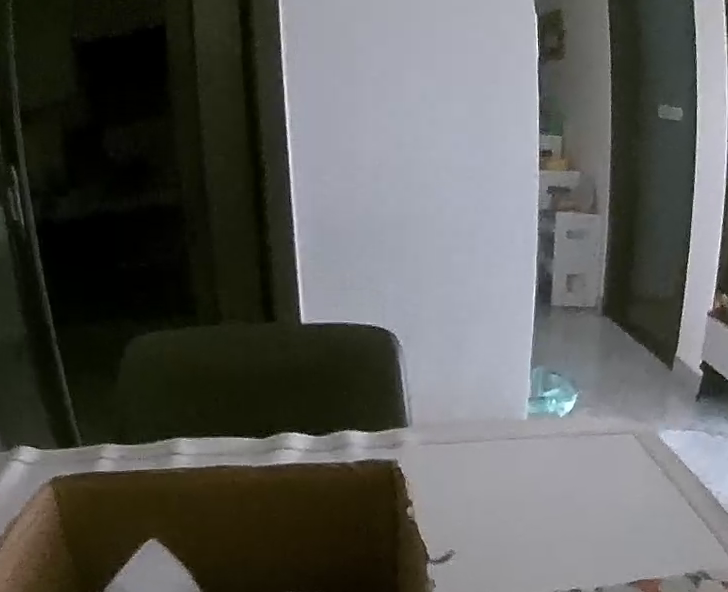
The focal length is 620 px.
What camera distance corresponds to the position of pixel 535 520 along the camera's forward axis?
531 mm

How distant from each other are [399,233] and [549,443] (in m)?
0.889

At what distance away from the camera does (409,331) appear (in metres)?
1.562

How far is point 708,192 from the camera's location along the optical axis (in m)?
2.391

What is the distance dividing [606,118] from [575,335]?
1.309 metres

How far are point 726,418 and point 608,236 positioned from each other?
4.949ft

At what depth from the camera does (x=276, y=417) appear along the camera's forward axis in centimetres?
72.8

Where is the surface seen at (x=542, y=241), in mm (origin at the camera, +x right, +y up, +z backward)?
(1040, 353, -3539)

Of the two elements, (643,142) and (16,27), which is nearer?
(16,27)

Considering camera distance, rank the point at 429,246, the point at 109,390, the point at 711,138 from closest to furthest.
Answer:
the point at 429,246
the point at 109,390
the point at 711,138

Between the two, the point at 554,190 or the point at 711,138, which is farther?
the point at 554,190

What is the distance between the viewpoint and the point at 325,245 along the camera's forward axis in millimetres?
1491

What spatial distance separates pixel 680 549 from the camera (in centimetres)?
47.4

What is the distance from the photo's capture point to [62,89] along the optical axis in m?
1.472

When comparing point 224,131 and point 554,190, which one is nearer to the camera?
point 224,131

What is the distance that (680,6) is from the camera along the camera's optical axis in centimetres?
247.3

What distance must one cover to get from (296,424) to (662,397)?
2262 mm

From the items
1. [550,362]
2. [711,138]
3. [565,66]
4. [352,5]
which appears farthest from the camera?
[565,66]

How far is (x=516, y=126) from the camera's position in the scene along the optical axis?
4.728 feet

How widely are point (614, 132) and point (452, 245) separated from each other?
7.718 feet

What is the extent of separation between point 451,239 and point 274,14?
689 millimetres

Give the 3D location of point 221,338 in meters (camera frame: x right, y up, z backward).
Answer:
(-0.177, -0.050, -0.757)

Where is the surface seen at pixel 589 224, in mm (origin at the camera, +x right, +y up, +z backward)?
(1331, 477, -3521)
